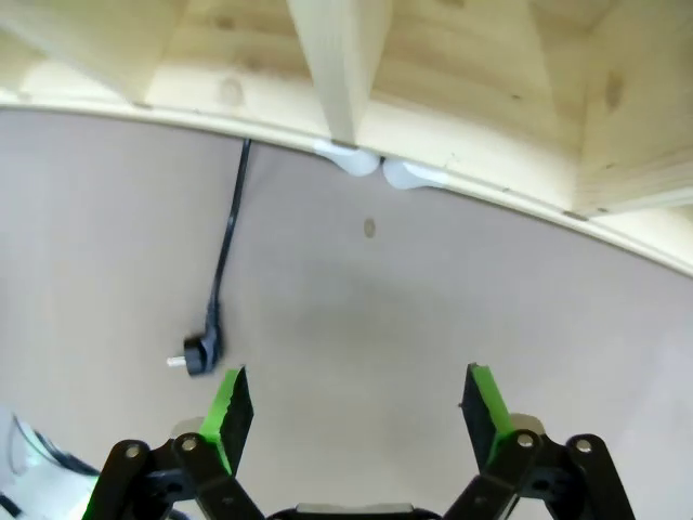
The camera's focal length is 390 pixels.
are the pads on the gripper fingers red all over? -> No, the coloured parts on the fingers are bright green.
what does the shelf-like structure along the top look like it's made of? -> Light, unpainted wood
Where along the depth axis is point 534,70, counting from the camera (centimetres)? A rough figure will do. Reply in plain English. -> Roughly 26 cm.
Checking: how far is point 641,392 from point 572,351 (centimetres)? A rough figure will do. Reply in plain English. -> Just about 12 cm.
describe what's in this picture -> A black and green gripper points toward a plain greyish surface where a black cable with a plug lies, with a pale wooden structure and two white rounded objects along the top.
